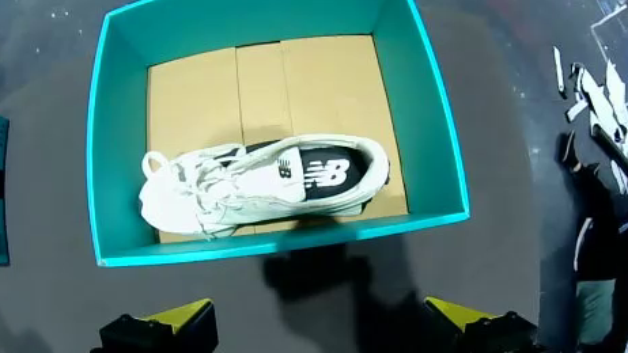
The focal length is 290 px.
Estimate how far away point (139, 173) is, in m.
0.33
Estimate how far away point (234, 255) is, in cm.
22.9
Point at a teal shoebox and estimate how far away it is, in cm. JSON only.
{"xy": [253, 10], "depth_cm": 30.3}
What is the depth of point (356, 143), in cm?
27.7
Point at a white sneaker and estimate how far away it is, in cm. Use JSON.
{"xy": [214, 190], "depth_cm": 27.7}
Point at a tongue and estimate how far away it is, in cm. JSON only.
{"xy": [277, 179], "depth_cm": 27.1}
